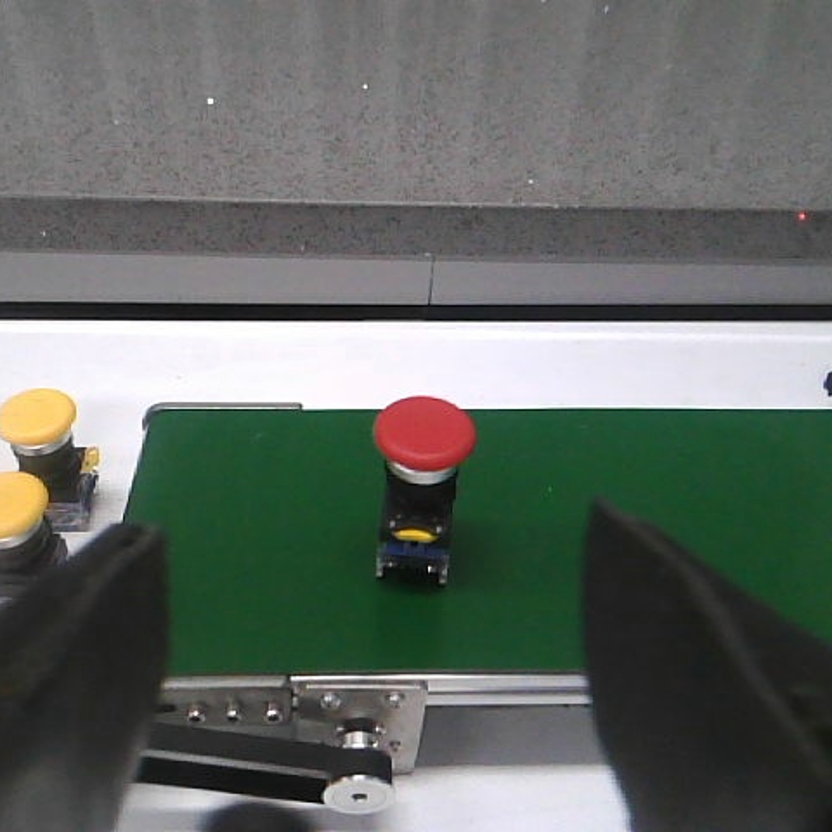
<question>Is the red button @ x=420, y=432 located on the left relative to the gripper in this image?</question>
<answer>no</answer>
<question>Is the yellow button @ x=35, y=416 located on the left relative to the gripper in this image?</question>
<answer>yes</answer>
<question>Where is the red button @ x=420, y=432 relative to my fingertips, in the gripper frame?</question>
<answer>20 mm right, 58 mm down, 194 mm forward</answer>
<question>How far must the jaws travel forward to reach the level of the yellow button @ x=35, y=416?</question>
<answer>289 mm</answer>
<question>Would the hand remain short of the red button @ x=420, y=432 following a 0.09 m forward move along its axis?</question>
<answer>yes</answer>
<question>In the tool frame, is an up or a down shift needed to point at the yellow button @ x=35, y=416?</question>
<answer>down</answer>
